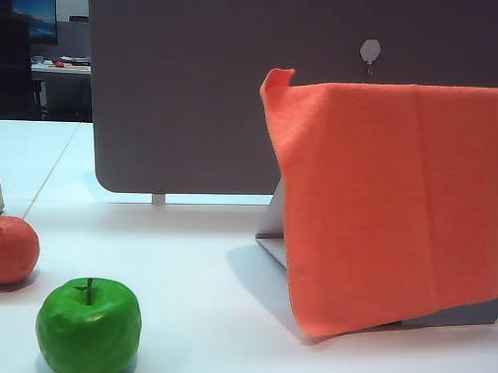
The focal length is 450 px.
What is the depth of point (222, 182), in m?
0.73
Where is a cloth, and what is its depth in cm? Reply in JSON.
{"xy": [390, 166], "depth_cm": 41.9}
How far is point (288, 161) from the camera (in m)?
0.40
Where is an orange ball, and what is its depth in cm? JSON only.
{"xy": [1, 250], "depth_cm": 44.6}
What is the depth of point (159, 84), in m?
0.66
